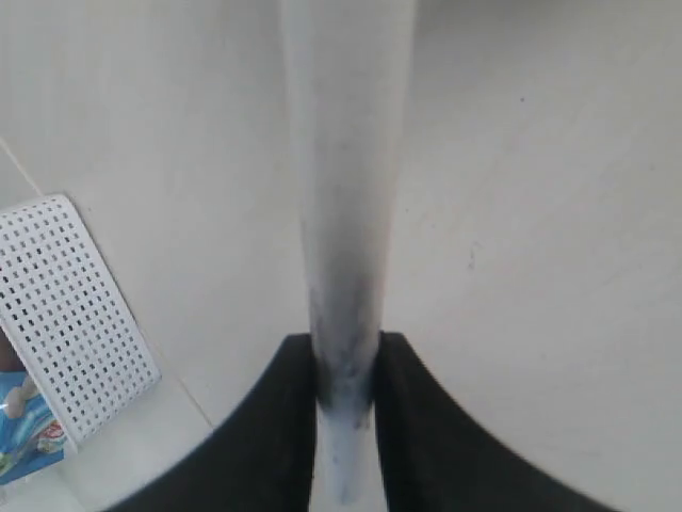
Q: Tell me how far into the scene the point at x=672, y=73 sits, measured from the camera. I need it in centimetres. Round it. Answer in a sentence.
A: That's 13 cm.
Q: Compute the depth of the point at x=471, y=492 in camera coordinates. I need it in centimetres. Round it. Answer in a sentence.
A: Its depth is about 6 cm.
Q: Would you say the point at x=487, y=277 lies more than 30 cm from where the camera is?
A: no
